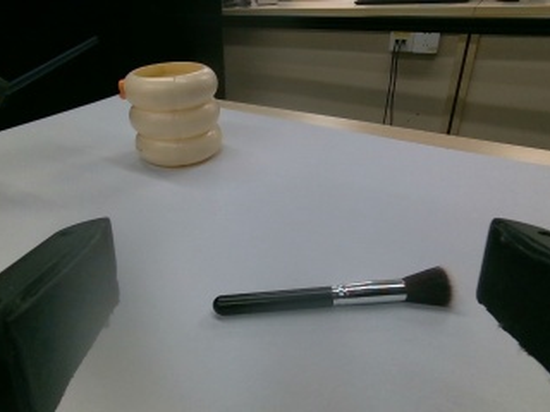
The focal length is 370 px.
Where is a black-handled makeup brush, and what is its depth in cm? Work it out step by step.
Pixel: (332, 294)
Endpoints: (218, 295), (450, 286)
Apparent size = √((450 - 218)² + (295 - 286)²) = 232 px
Real size ≈ 14.4 cm
Depth = focal length × real size / apparent size = 370 × 14.4 / 232 = 23.0 cm
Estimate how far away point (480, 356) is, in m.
0.20
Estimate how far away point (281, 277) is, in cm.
26.2
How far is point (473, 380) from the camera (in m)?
0.19
